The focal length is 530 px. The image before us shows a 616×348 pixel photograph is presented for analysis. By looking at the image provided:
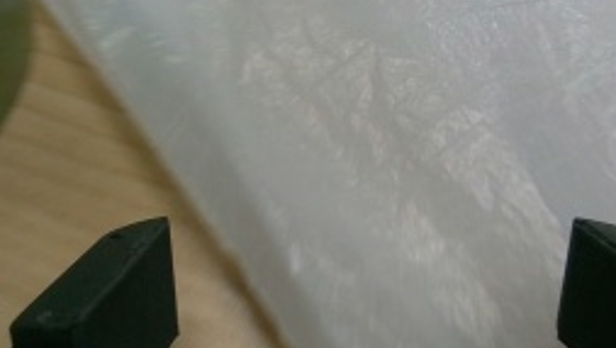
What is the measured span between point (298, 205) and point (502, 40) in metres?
0.088

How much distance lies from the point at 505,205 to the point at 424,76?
0.153ft

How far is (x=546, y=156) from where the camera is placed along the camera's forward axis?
14.0 cm

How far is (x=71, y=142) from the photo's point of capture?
0.138 metres

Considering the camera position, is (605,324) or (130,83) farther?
(130,83)

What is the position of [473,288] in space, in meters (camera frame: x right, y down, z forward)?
(0.037, 0.026, 0.117)

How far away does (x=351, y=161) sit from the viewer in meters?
0.137

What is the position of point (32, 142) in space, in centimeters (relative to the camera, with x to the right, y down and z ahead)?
(-7.0, -0.8, 13.8)

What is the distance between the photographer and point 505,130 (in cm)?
14.5

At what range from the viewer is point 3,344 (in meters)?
0.107

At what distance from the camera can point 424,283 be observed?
118 mm

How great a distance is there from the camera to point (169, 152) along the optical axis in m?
0.137

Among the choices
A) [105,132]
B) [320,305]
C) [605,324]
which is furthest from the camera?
[105,132]

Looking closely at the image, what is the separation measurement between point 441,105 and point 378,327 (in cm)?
6.8

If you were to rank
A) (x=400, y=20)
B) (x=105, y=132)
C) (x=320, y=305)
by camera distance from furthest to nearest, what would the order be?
(x=400, y=20) → (x=105, y=132) → (x=320, y=305)

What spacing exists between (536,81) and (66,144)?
0.132m

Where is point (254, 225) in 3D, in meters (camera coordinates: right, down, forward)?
(-0.013, 0.012, 0.126)

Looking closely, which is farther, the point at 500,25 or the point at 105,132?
the point at 500,25

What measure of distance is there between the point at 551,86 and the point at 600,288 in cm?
8.8

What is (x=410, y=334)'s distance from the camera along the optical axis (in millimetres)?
111

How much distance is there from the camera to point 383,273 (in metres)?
0.119

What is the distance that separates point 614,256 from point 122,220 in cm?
10.2

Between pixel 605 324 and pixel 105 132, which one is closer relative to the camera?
pixel 605 324
